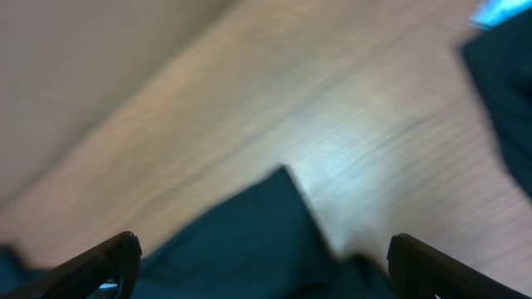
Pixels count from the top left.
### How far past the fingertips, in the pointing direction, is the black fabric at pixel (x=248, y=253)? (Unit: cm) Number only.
15.1

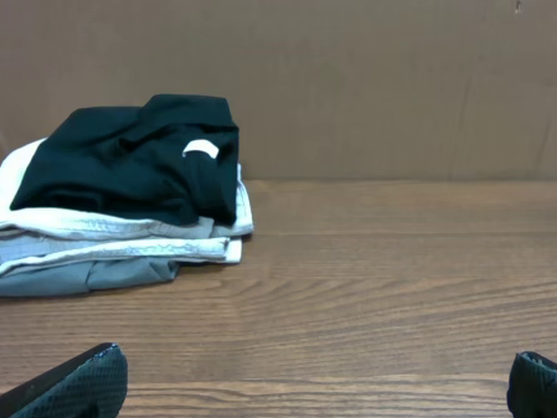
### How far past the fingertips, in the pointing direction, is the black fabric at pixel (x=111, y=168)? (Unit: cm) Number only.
31.5

